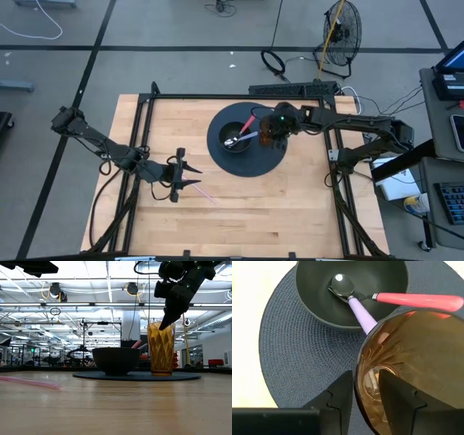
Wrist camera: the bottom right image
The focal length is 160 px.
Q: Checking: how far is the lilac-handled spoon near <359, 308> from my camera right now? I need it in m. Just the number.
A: 0.190
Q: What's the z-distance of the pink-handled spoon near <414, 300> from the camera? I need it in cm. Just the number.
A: 15.9
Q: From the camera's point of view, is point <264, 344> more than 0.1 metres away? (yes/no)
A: yes
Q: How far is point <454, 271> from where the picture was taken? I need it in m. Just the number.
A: 0.287
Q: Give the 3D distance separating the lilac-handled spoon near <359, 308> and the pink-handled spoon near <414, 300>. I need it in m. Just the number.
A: 0.063
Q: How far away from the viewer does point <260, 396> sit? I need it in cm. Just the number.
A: 23.9
